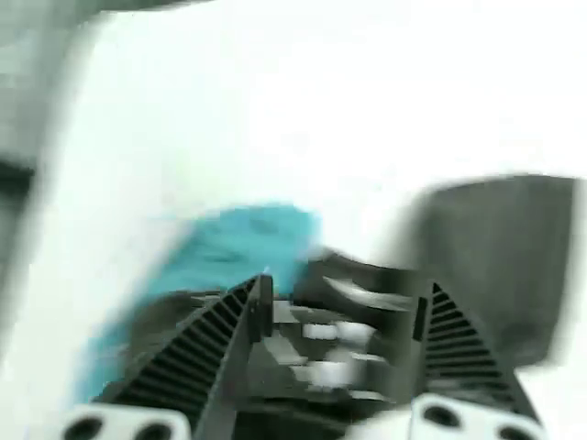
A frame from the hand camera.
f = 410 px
Which is closer to where the photo was taken from, the spot at column 443, row 13 or the spot at column 235, row 49?

The spot at column 443, row 13

Find the depth of the spot at column 444, row 324. No need to be exact.

10 centimetres

What distance separates the spot at column 206, row 67 from the camera? No need to be exact.

37 centimetres

What's the distance from my viewpoint to the spot at column 48, row 214? No need to be exact.

39 centimetres

What is the depth value of the spot at column 509, row 107? No need to be exact.

27 centimetres

depth of the spot at column 577, row 318
No need to be exact.

23 centimetres

Give the 3D distance separating the spot at column 48, row 214 and the spot at column 206, row 67. No need to be exact.

20 centimetres

